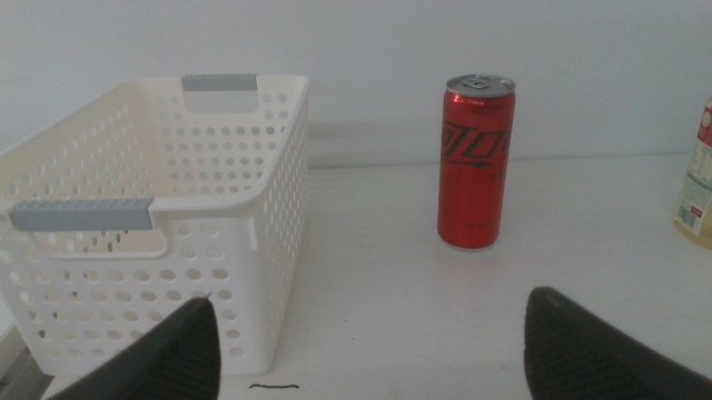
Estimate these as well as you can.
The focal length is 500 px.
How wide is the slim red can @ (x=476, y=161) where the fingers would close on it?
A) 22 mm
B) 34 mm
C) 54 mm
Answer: C
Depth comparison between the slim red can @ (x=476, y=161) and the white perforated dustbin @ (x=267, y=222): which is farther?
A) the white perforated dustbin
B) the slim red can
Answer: B
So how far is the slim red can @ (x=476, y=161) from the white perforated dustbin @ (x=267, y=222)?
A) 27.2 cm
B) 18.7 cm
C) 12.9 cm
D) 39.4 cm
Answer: B
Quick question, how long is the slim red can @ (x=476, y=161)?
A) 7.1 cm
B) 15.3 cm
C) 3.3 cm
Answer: B
